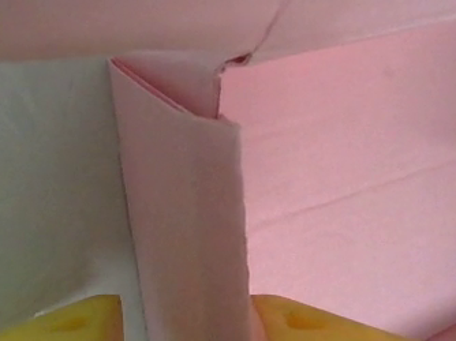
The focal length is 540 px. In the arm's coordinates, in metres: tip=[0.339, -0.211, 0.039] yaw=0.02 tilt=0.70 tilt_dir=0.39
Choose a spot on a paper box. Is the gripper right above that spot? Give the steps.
Paper box: pixel (359, 167)
Spot straight below the gripper: (185, 324)
Offset right in the picture ≈ 0.057 m
Offset up in the picture ≈ 0.016 m
Picture right, in the arm's axes = (cos(yaw), sin(yaw)) = (cos(0.02), sin(0.02)) = (1.000, 0.020)
Picture up, in the arm's axes = (-sin(yaw), cos(yaw)) = (-0.020, 1.000)
Move = offset right * picture right + offset up * picture up = 0.057 * (1.000, 0.020) + 0.016 * (-0.020, 1.000) = (0.057, 0.017) m
New position = tip + move = (0.339, -0.211) + (0.057, 0.017) = (0.396, -0.194) m
Length of the move = sqrt(0.057^2 + 0.017^2) = 0.059 m
Lined up (within 0.02 m)? 0.059 >= 0.02, so no
